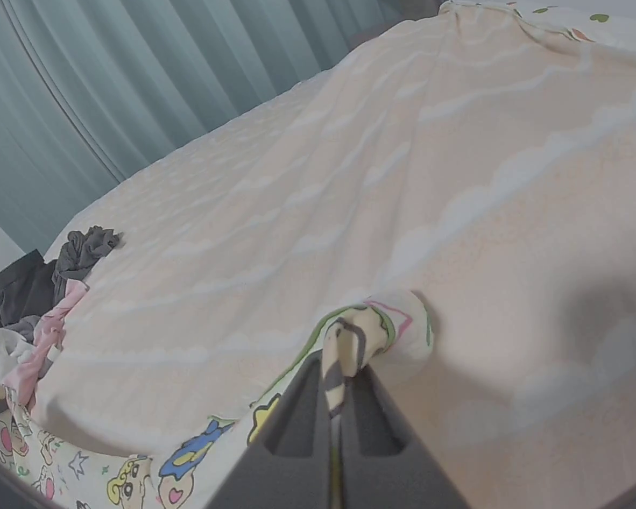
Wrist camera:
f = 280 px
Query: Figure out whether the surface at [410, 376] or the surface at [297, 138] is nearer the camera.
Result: the surface at [410, 376]
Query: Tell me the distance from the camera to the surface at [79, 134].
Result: 1.126 meters
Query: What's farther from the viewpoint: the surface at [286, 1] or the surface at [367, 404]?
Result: the surface at [286, 1]
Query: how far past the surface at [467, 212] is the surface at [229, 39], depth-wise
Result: 0.790 meters
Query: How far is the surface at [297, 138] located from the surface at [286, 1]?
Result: 0.937 meters
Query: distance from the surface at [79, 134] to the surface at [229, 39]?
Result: 0.989 meters
